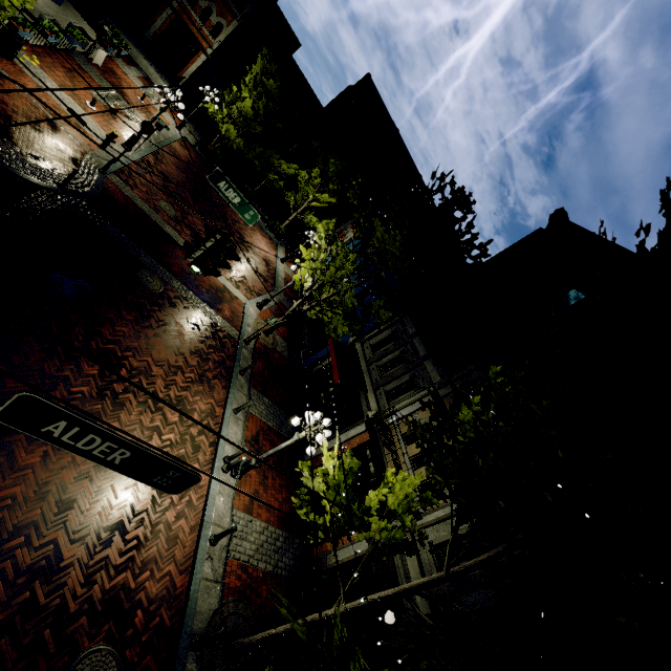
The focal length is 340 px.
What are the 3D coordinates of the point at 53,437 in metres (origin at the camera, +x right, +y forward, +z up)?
(-2.40, 2.86, -0.87)

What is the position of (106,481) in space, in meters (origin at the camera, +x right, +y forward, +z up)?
(-5.08, 7.44, -3.24)

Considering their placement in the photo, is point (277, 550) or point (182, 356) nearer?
point (277, 550)

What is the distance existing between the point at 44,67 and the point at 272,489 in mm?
18921

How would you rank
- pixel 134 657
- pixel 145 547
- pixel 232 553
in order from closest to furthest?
pixel 134 657 < pixel 145 547 < pixel 232 553

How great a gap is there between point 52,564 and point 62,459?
190 cm

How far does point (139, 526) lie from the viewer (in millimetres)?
7520

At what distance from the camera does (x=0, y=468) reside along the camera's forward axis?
609 centimetres

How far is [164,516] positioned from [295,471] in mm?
5828

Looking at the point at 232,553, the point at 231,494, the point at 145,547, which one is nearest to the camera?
the point at 145,547

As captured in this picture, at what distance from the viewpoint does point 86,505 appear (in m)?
6.88

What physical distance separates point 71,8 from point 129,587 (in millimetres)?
28217

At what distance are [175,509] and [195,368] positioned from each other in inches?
186

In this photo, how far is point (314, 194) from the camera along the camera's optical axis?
25.6 meters

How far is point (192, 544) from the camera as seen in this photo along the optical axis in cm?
830

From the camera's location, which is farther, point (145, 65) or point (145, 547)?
point (145, 65)

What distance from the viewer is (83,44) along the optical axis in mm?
15617

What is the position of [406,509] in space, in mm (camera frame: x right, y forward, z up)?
(1661, 7875, -4073)

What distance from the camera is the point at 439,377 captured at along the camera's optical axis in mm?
13172

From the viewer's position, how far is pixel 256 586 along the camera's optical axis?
29.7ft

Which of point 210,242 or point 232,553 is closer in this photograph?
point 210,242

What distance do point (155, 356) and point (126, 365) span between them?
43.8 inches

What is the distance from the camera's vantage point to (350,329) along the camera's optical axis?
51.7 ft
